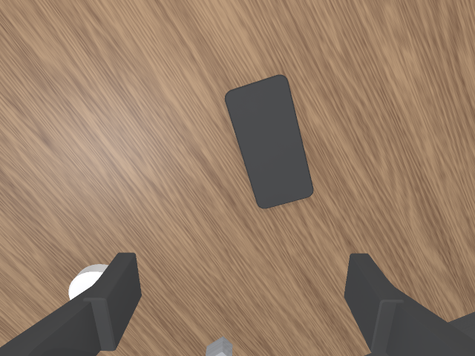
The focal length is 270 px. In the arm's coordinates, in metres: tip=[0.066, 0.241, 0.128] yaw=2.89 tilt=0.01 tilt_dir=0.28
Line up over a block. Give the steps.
Block: at (220, 348)
Going straight down, the gripper lands at: (243, 153)
Offset right in the image ≈ -0.035 m
Offset up in the image ≈ -0.306 m
Image right, in the arm's axes = (cos(yaw), sin(yaw)) = (cos(2.89), sin(2.89)) = (-0.969, 0.249)
Image up, in the arm's axes = (-sin(yaw), cos(yaw)) = (-0.249, -0.969)
Move = offset right × image right + offset up × image up = -0.035 × (-0.969, 0.249) + (-0.306) × (-0.249, -0.969) = (0.110, 0.288) m
Goal = tip + move = (0.066, 0.241) + (0.110, 0.288) = (0.176, 0.529) m
Distance to move = √(0.110² + 0.288²) = 0.308 m
Lined up to begin with (within 0.02 m)? 0.308 ≥ 0.02, so no
